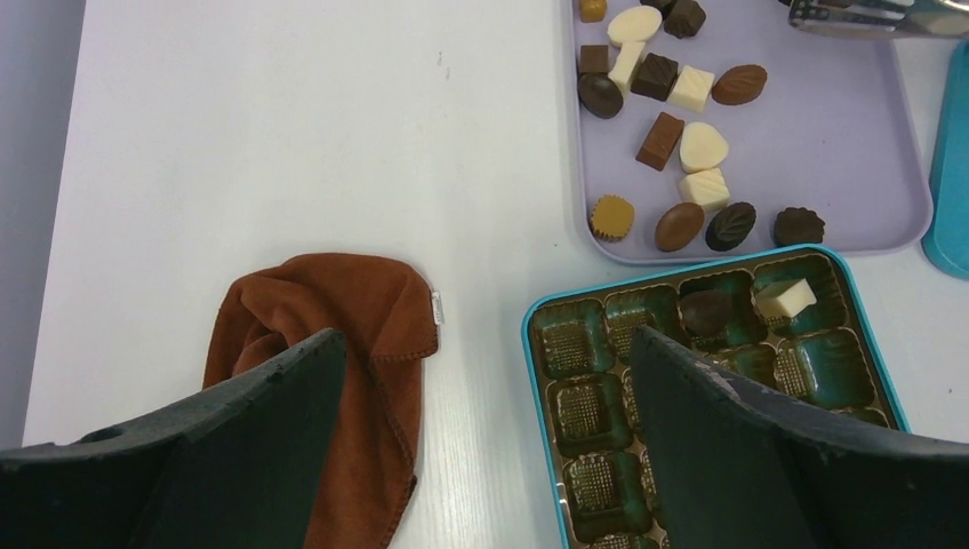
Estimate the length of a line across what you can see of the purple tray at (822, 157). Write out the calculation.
True size ≈ 22.1 cm
Edge pixels: (579, 137), (909, 120)
Size in the image = √((909 - 579)² + (137 - 120)²) = 330 px
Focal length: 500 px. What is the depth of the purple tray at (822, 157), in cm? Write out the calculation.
Distance from the camera = focal length × true size / size in the image = 500 × 22.1 / 330 = 33.5 cm
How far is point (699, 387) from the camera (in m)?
0.098
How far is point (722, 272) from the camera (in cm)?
28.1
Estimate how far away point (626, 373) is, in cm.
30.0
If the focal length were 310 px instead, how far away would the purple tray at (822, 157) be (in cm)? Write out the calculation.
Distance from the camera = focal length × true size / size in the image = 310 × 22.1 / 330 = 20.8 cm
